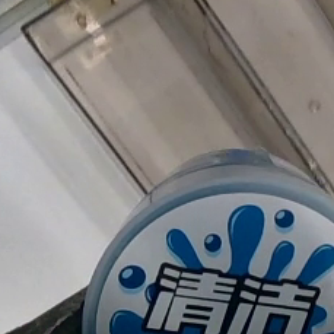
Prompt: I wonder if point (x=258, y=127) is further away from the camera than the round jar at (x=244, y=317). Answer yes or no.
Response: yes

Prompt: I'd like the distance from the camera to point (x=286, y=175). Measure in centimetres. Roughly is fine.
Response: Somewhere near 11 centimetres.

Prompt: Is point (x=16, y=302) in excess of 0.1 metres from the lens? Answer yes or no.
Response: yes

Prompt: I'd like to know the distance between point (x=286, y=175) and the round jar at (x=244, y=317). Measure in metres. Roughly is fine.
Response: They're about 0.03 metres apart.

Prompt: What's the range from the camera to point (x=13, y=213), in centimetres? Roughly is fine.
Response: About 34 centimetres.

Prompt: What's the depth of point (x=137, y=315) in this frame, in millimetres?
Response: That's 112 millimetres.

